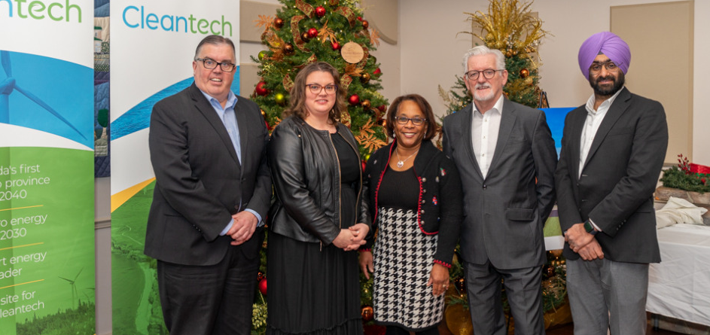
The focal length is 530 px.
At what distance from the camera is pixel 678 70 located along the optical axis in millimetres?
5068

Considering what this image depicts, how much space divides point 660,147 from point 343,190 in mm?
1385

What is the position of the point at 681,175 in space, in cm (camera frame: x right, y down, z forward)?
(282, 6, 451)

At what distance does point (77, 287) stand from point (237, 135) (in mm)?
1125

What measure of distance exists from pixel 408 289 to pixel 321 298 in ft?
1.36

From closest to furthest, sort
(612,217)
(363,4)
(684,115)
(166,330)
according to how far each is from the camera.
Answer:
(612,217)
(166,330)
(684,115)
(363,4)

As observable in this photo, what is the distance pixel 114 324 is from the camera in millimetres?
2889

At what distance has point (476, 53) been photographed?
2.58 metres

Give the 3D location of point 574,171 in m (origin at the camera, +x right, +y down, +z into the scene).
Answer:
(1.01, 0.02, 2.40)

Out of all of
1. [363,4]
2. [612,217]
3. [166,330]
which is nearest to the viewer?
[612,217]

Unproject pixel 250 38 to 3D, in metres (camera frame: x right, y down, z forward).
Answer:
(-1.01, -1.26, 5.14)

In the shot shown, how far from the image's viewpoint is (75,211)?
2.57 meters

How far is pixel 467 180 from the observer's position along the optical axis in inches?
101

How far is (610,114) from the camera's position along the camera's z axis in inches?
90.9

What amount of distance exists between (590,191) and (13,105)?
255 centimetres

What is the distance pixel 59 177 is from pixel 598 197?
8.08 feet

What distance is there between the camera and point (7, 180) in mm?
2309

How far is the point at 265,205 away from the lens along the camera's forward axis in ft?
8.08

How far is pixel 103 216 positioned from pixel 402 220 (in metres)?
1.71

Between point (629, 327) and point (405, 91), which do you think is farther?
point (405, 91)

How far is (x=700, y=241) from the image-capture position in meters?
3.60

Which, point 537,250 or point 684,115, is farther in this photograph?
point 684,115

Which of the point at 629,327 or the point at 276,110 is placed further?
the point at 276,110
